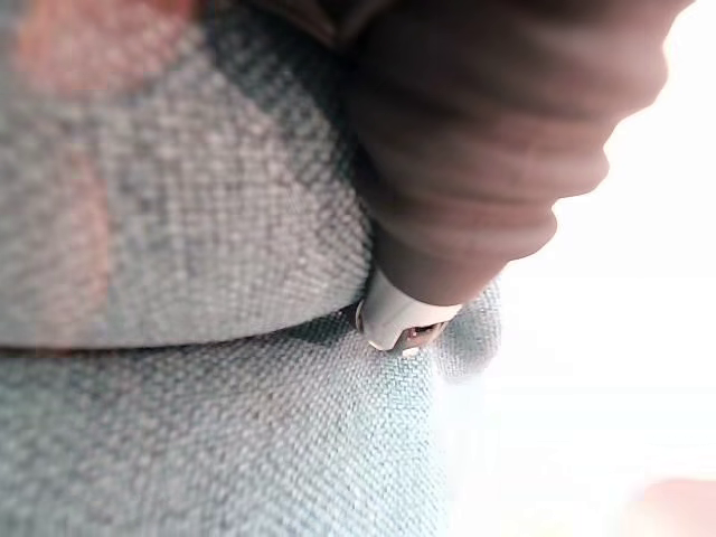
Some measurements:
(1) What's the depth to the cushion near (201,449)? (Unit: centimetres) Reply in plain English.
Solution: Relative to the camera, the cushion near (201,449) sits at a depth of 6.8 cm.
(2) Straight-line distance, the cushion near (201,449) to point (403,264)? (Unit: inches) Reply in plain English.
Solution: As the crow flies, the cushion near (201,449) to point (403,264) is 2.2 in.
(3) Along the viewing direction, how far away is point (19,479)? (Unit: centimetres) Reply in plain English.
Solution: Point (19,479) sits 5.3 cm from the camera.
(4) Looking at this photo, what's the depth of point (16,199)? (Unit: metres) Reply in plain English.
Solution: From the viewpoint of this photo, point (16,199) is 0.048 m away.
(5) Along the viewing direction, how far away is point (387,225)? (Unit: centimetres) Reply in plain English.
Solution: Point (387,225) appears at a camera distance of 6.8 cm.
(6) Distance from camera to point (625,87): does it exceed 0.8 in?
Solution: yes
